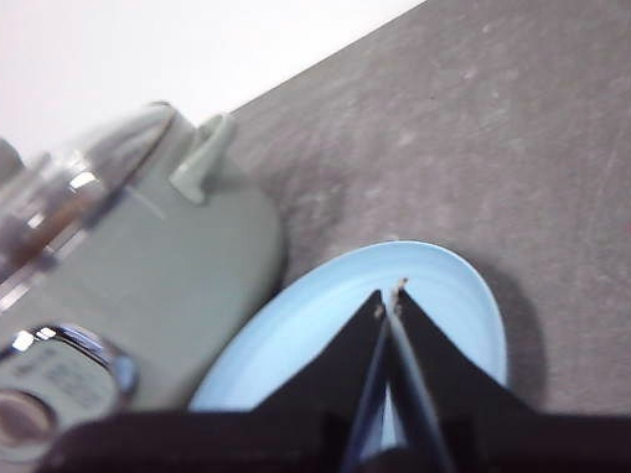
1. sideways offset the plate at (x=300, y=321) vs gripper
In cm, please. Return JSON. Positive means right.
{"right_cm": -5.7}
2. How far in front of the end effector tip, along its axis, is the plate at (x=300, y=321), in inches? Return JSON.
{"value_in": 7.5}
